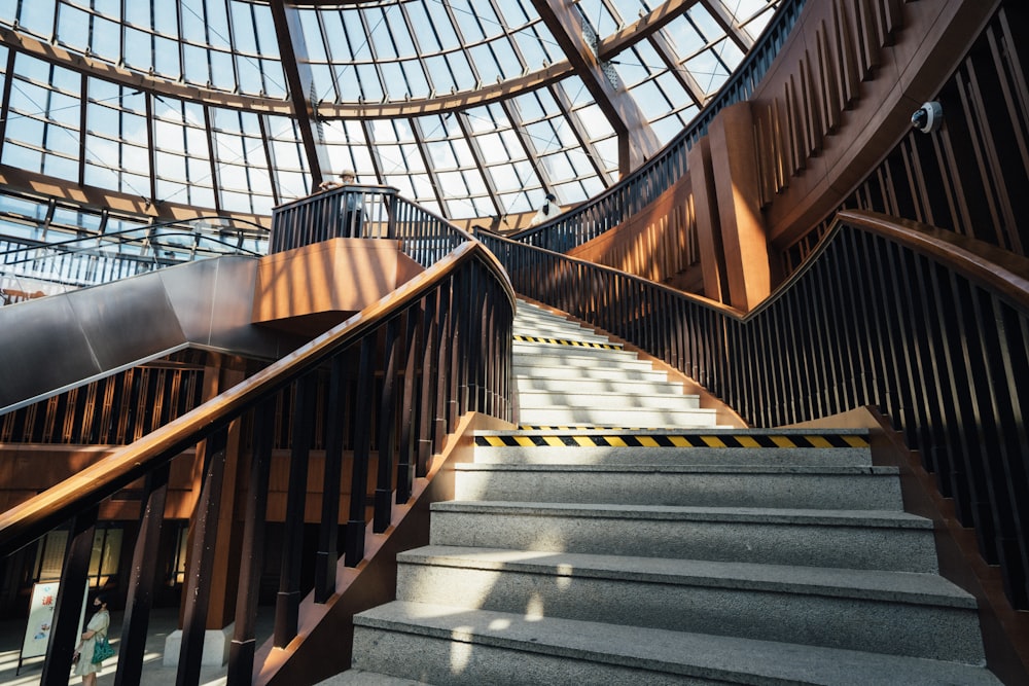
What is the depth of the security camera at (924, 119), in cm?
334.1
